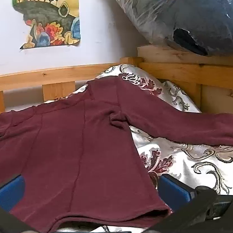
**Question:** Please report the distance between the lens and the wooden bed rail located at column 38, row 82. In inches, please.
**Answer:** 26.6 inches

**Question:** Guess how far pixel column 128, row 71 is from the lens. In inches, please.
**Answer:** 25.7 inches

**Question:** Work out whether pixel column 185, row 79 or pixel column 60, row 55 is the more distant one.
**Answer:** pixel column 60, row 55

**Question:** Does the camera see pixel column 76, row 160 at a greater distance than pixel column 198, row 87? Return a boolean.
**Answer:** false

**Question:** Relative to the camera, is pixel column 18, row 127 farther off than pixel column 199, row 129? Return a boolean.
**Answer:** true

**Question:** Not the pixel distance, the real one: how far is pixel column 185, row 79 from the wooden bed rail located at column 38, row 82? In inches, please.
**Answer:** 18.7 inches

